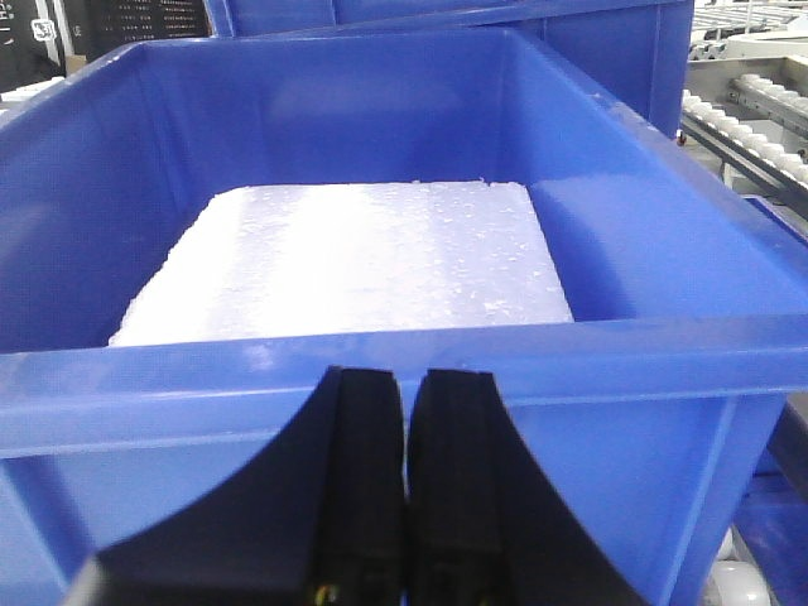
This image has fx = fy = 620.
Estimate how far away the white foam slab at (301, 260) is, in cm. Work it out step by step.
Actual size ~ 24.7 cm
Opposite edges: (160, 268), (547, 247)
Size in the image = sqrt((547 - 160)**2 + (268 - 247)**2) = 388 px
Depth = focal length * actual size / size in the image = 620 * 24.7 / 388 = 39.5 cm
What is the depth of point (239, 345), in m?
0.17
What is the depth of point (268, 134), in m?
0.62
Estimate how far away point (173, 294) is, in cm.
36.6
